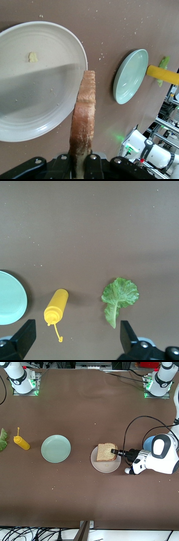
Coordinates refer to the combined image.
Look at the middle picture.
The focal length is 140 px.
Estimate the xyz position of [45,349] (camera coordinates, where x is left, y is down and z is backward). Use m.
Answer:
(0.169, 0.307, -0.555)

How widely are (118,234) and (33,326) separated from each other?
0.379 metres

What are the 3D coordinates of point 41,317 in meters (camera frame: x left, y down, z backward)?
(0.175, 0.170, -0.520)

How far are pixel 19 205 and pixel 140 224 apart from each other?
0.370m

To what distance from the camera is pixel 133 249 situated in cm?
46.2

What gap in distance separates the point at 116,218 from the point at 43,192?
9.11 inches

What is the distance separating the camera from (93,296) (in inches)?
19.74

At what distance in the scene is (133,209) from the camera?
1.420 feet

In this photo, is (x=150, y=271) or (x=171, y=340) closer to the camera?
(x=150, y=271)

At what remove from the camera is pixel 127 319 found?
523 millimetres

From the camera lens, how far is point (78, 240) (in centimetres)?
45.5

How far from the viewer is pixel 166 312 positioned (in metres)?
0.515

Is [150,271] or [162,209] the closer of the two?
[162,209]

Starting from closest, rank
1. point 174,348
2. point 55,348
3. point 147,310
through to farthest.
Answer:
point 174,348 → point 147,310 → point 55,348

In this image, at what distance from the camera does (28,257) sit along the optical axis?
0.468 meters

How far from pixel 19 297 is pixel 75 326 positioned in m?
0.225

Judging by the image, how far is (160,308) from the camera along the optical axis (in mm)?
511

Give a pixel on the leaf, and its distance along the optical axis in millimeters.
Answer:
(119, 298), 481 millimeters
